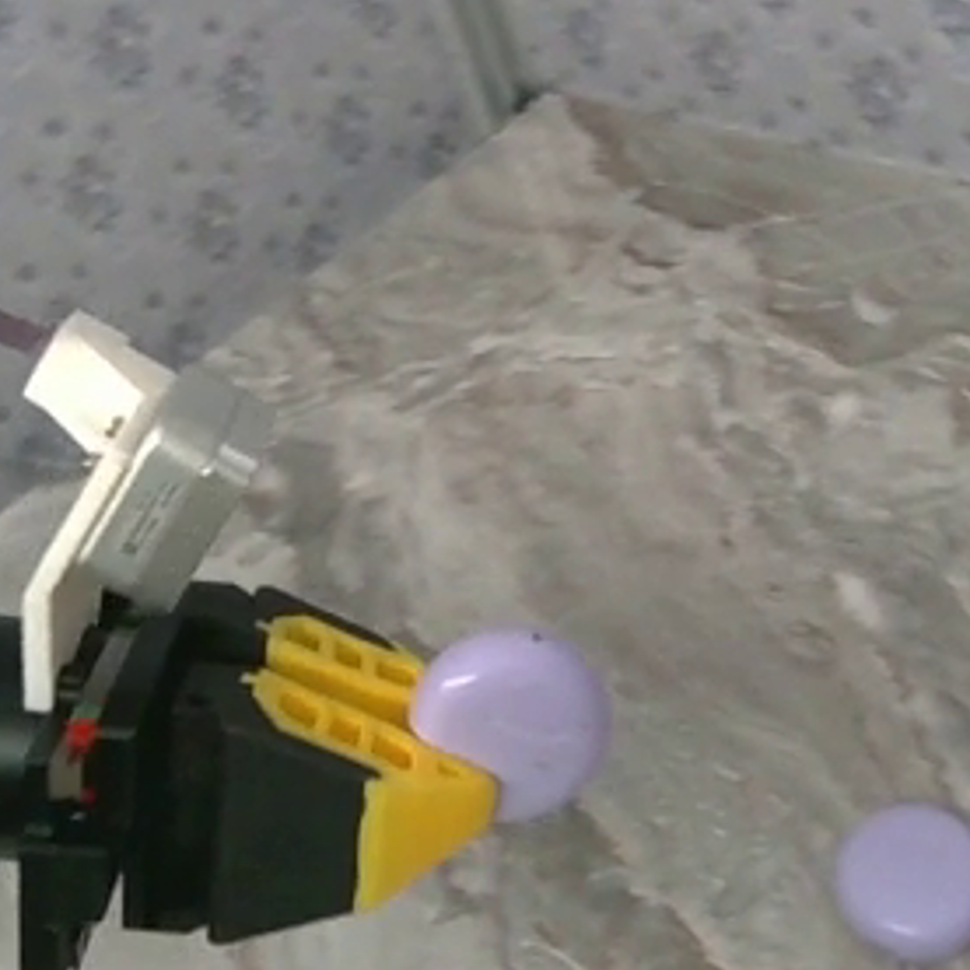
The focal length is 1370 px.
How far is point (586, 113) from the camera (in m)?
0.91
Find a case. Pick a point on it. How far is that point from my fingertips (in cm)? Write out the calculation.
Where the fingertips would meet: pixel (548, 880), depth ~ 9.3 cm
Case: pixel (513, 723), depth ~ 32.4 cm
Ahead = object depth - fingertip depth = 32.4 - 9.3 = 23.1 cm
Right of the fingertips ~ -0.6 cm
Down from the fingertips ~ 5.0 cm
Distance = sqrt(ahead**2 + right**2 + down**2) = sqrt(23.1**2 + (-0.6)**2 + 5.0**2) = 23.6 cm
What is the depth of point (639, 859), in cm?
48.1
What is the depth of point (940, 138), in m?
0.74
